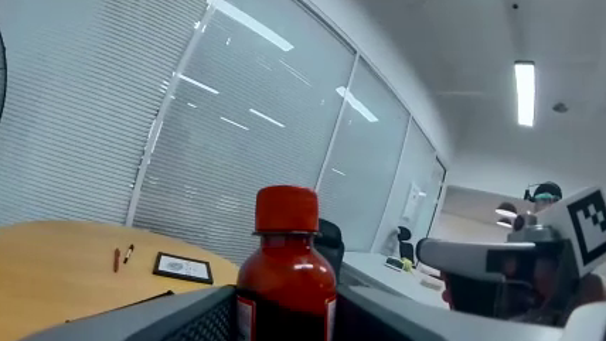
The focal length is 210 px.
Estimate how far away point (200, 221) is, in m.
1.099
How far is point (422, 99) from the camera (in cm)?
226.6
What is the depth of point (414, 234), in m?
2.807
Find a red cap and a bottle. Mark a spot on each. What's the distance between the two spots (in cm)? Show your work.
Red cap: pixel (286, 208), depth ≈ 8.2 cm
Bottle: pixel (286, 283), depth ≈ 7.4 cm
Offset in the image plane ≈ 2.7 cm
Depth offset = 8.2 − 7.4 = 0.8 cm
Total distance = √(offset in the image plane² + depth offset²) = √(2.7² + 0.8²) = 2.8 cm
